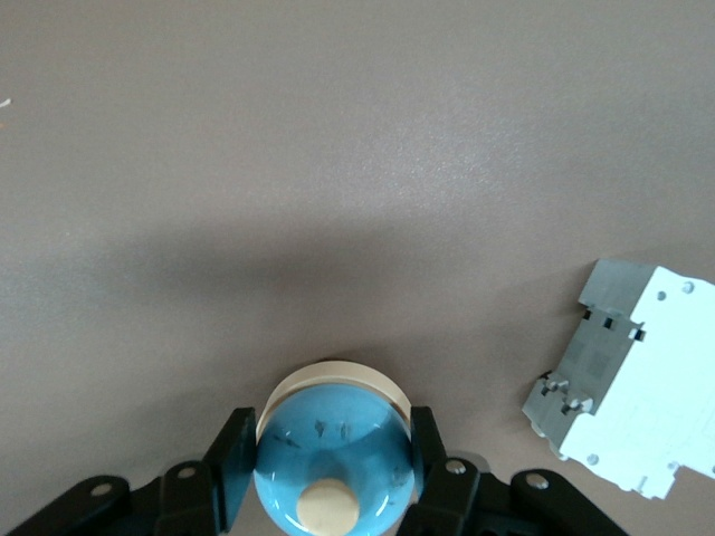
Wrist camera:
Which one is closer to the lens, the surface at (434, 323) or the white breaker at pixel (632, 408), in this image? Reply in plain English. -> Of the two, the surface at (434, 323) and the white breaker at pixel (632, 408), the one nearest the camera is the white breaker at pixel (632, 408).
In this image, is the surface at (596, 307) over 20 cm away from the camera? -> No.
does the blue dome bell at pixel (335, 453) exceed 30 cm in distance from the camera -> No.
If I'm looking through this camera, how far away is the surface at (107, 166)? Measure in centimeters. Reply in plain English. -> By my estimate, the surface at (107, 166) is 16.9 cm from the camera.
